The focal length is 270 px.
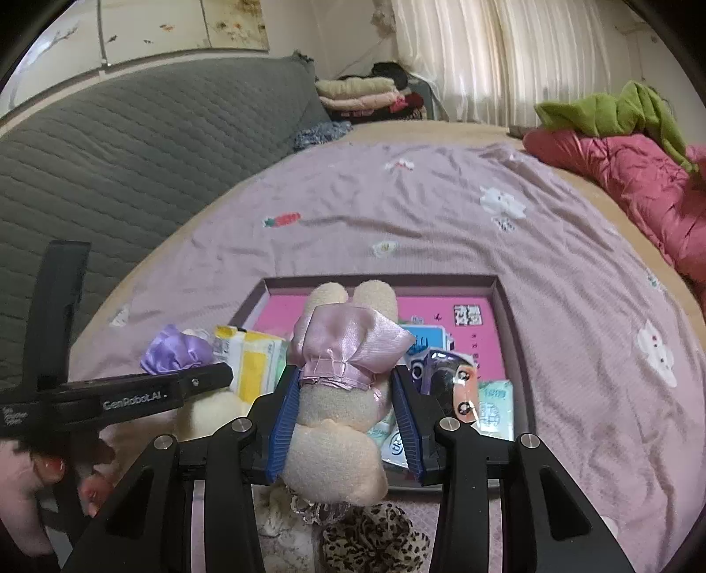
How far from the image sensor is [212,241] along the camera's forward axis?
505mm

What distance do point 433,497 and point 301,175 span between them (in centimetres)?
74.4

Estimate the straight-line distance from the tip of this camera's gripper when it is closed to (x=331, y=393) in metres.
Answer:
0.03

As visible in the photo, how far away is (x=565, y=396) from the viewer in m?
0.18

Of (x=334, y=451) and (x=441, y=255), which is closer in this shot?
(x=334, y=451)

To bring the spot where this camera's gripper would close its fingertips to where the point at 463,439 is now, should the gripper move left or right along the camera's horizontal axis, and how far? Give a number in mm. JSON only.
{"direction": "right", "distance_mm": 32}

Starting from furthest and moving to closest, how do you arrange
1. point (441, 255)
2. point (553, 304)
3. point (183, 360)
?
point (441, 255) > point (553, 304) > point (183, 360)

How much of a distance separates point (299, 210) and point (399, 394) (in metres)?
0.50

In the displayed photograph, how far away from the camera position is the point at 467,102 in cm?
182.0

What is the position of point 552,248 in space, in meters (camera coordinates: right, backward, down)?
(0.306, -0.320, -0.080)

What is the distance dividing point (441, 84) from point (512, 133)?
57.46 inches

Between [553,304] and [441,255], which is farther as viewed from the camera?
[441,255]

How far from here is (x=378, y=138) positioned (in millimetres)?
1032

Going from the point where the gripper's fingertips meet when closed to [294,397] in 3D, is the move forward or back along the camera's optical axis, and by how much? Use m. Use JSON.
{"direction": "back", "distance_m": 0.026}

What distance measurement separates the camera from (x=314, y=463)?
90 mm

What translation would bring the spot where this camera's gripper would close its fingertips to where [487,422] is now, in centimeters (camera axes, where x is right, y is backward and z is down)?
(9.6, -3.1, 4.8)

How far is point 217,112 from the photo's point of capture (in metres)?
0.71

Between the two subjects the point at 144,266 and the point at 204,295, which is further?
the point at 144,266

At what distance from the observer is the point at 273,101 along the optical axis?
97.3 cm

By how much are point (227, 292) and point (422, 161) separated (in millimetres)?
590

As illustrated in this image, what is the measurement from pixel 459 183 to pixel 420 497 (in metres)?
0.56

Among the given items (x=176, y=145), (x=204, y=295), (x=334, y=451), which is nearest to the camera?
(x=334, y=451)

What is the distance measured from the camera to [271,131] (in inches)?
38.82

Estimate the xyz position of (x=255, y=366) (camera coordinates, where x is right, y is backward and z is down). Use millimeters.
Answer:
(-76, -211, 53)

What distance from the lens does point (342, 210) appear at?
49.0cm

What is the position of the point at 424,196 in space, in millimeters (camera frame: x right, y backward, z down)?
(147, -487, -206)

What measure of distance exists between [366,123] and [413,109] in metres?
0.38
